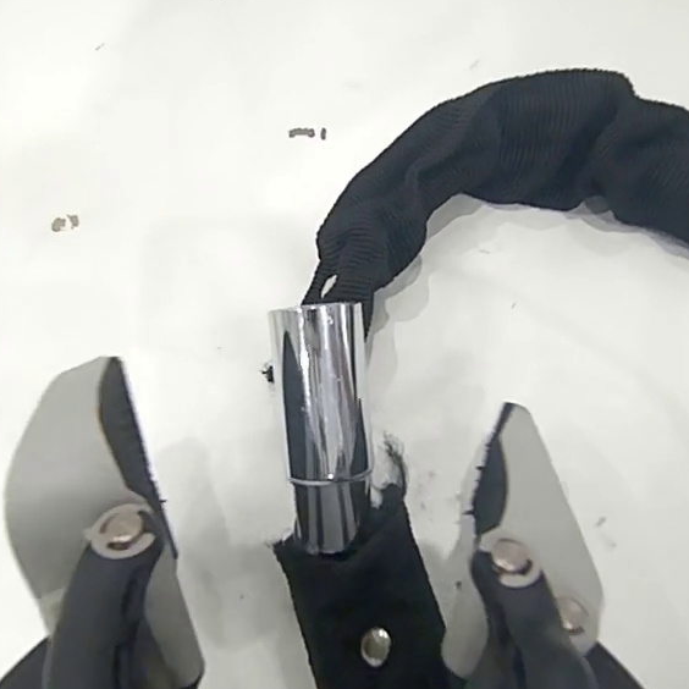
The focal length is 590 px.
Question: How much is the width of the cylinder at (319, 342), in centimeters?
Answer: 1.6 centimeters wide.

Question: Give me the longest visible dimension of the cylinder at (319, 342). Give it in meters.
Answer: Roughly 0.048 meters at its longest.

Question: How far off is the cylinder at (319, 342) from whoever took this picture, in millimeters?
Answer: About 112 millimeters.

